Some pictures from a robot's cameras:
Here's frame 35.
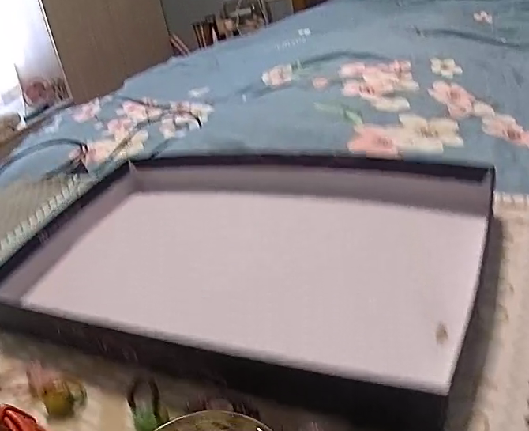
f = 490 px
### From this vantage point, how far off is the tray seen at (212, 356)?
194 mm

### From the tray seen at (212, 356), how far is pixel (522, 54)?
1211 mm

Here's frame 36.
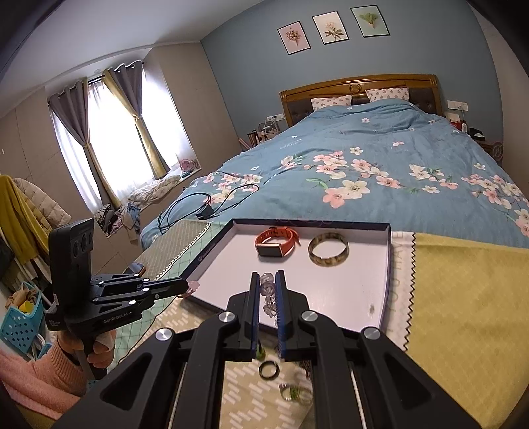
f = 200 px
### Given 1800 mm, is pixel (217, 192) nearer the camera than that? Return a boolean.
True

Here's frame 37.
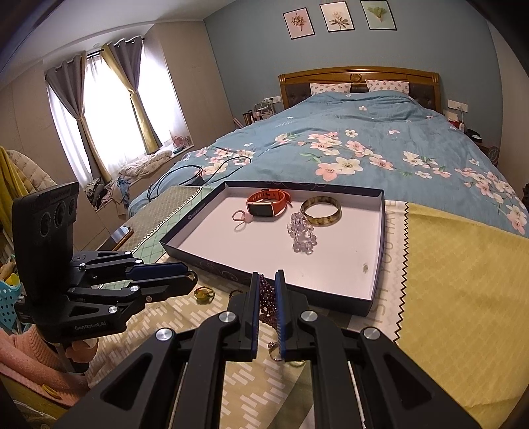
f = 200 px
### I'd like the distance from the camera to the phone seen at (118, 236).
393 mm

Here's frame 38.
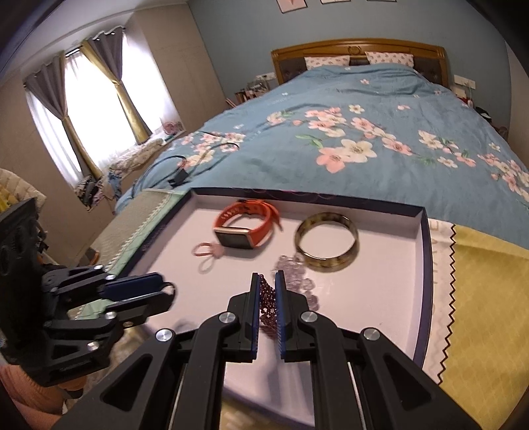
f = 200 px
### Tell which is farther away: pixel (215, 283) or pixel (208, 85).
Pixel (208, 85)

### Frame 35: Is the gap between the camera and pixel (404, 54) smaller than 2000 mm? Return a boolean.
True

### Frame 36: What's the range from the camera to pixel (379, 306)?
198 mm

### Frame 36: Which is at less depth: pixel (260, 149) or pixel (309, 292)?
Pixel (309, 292)

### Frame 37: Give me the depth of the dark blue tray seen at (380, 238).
208 mm

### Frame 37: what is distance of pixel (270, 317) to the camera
117 mm

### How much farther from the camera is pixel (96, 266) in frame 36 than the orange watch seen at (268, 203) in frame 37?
1174 mm

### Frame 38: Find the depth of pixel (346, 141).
432 mm

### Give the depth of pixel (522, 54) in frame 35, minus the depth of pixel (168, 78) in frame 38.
-596 mm

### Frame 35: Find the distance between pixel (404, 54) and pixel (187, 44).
2340 mm

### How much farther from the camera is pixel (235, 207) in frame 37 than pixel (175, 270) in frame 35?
68 mm

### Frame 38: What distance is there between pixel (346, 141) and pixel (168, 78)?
2379 mm

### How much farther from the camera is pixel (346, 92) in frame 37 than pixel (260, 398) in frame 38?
1433 mm

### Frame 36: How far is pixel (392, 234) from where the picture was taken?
270 mm

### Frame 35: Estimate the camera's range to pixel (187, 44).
2976 mm

